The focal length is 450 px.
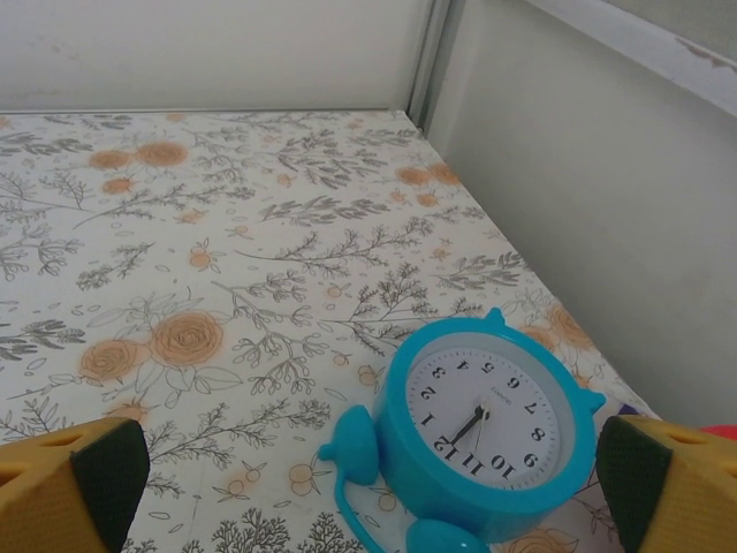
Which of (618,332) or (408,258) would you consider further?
(618,332)

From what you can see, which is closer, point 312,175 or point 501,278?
point 501,278

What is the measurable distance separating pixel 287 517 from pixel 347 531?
0.092 ft

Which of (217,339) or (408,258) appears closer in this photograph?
(217,339)

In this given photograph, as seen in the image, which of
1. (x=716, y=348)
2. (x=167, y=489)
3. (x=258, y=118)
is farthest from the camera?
(x=258, y=118)

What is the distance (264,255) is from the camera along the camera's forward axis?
0.323 metres

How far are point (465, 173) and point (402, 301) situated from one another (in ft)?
1.109

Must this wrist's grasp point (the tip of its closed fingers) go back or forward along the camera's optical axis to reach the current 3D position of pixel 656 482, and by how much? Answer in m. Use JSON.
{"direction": "back", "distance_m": 0.017}

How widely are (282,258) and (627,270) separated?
302mm

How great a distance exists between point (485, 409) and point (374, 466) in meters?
0.061

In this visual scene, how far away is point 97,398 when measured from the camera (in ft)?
0.755

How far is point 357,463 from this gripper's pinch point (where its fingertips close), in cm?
13.6

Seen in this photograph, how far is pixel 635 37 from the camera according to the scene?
14.33 inches

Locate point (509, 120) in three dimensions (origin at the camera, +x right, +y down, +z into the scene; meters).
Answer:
(0.159, -0.177, 0.515)

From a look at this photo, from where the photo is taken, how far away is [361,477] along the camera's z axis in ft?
0.713

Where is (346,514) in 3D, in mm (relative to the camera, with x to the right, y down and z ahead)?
(-11, 110, 208)

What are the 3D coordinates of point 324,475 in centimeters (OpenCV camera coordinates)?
(-2.2, 9.8, 22.2)

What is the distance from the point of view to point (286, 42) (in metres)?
0.496

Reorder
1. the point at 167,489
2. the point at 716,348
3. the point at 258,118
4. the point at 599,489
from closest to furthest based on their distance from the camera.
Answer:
1. the point at 167,489
2. the point at 599,489
3. the point at 716,348
4. the point at 258,118

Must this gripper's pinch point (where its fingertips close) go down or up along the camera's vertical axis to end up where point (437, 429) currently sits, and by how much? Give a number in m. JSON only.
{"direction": "down", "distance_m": 0.040}

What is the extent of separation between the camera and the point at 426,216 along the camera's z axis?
39.0cm

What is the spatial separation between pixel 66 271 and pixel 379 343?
0.665 feet

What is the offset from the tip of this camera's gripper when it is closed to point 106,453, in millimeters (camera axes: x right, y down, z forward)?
(-49, -2, -12)

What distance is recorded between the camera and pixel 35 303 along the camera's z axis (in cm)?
26.3

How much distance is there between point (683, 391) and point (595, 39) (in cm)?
31.3

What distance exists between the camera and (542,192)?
48.2 centimetres

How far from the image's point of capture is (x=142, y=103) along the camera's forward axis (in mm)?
485
